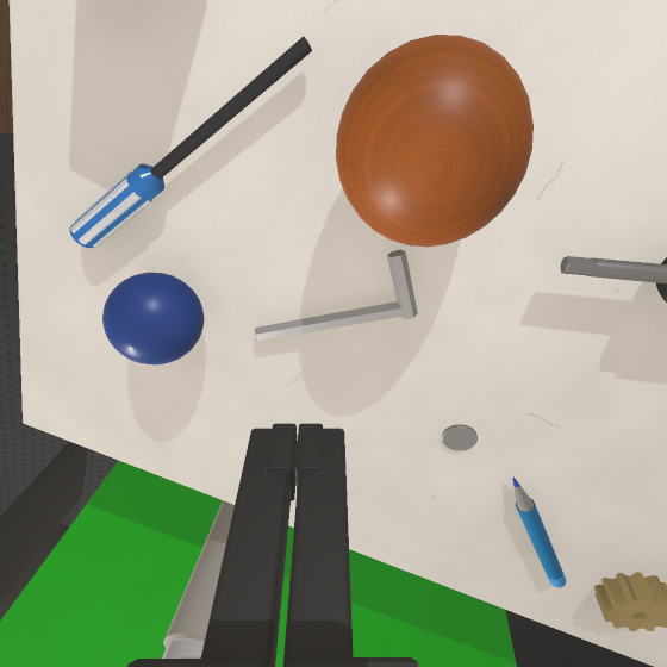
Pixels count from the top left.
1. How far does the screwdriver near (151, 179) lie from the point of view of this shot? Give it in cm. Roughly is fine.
Approx. 16cm
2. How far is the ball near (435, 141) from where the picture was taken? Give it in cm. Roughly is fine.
Approx. 10cm
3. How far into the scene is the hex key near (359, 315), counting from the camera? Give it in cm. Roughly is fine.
Approx. 19cm
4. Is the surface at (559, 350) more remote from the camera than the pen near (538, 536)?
Nope
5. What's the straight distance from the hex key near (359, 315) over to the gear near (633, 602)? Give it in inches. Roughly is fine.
Approx. 11in
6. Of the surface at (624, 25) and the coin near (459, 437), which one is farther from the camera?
The coin near (459, 437)
